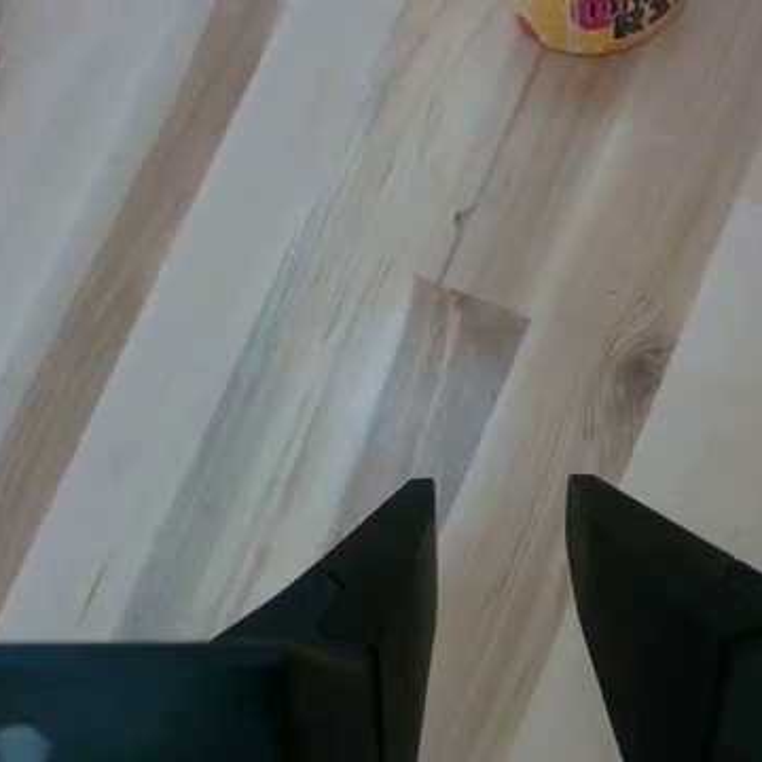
how far away is the can near [587, 34] from the camera in this shot
In millimetres, please. No need to be exact. -> About 217 mm.
Compute the x-y correction (gripper frame, no approach) needed to point the gripper at the can near [587, 34]. In millimetres, please. No need to be exact. -> You'd go 37 mm to the right and 87 mm up.
